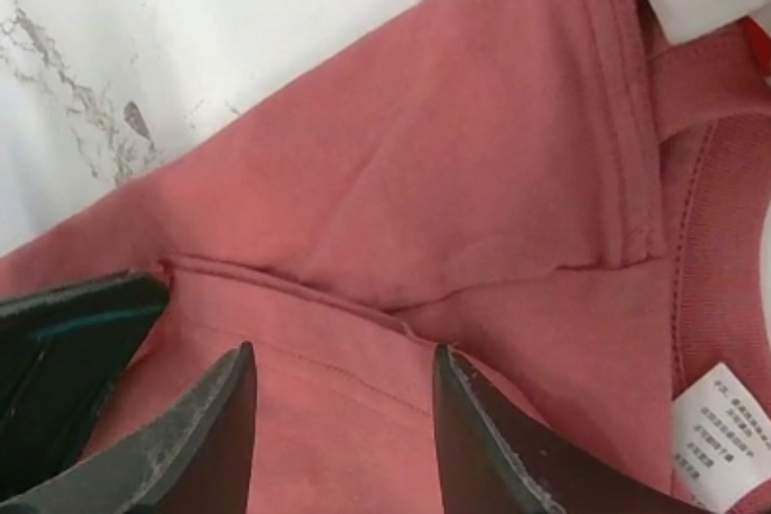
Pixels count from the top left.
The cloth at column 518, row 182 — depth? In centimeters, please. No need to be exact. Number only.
18
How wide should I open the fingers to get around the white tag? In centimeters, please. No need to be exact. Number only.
2
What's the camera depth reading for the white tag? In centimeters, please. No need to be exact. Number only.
17
